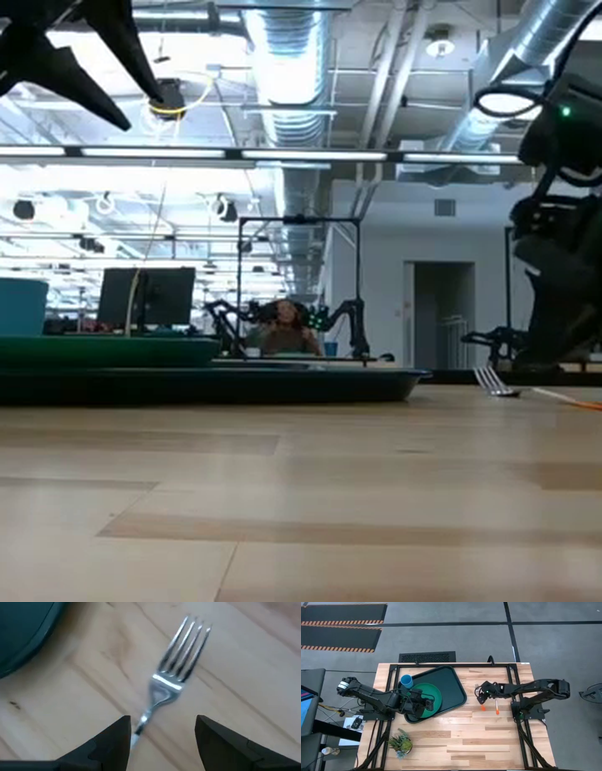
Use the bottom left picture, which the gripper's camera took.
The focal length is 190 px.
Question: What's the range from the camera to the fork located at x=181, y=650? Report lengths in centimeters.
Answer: 16.8

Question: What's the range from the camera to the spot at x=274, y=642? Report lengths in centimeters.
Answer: 16.8

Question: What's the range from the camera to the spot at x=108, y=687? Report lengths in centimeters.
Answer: 15.8

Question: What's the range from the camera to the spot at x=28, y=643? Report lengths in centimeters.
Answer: 14.9

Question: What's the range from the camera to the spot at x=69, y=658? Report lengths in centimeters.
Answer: 16.9

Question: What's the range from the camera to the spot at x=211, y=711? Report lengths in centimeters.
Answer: 14.9

